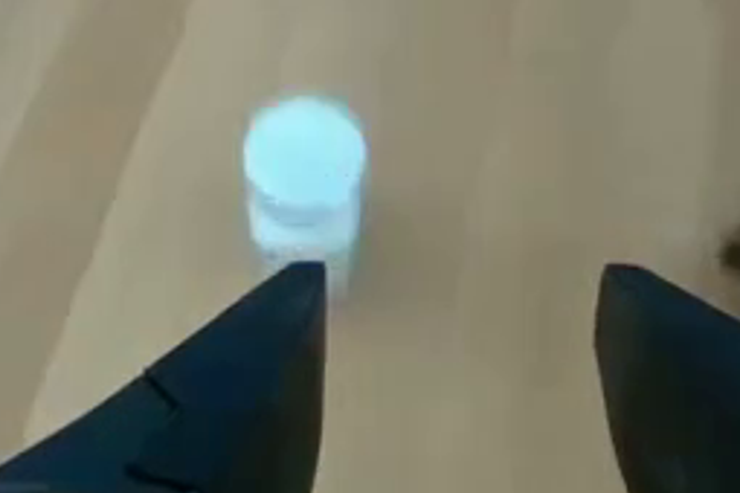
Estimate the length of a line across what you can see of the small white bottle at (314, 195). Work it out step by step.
Physical size ≈ 3.6 cm
Edges: (248, 195), (361, 195)
Size in the image = 361 - 248 = 113 px
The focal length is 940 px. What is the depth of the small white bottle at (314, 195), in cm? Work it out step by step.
Depth = focal length · physical size / size in the image = 940 · 3.6 / 113 = 29.9 cm
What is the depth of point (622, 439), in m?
0.10
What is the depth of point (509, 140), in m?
0.40
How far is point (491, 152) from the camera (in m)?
0.40
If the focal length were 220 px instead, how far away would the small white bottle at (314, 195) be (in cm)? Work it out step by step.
Depth = focal length · physical size / size in the image = 220 · 3.6 / 113 = 7.0 cm
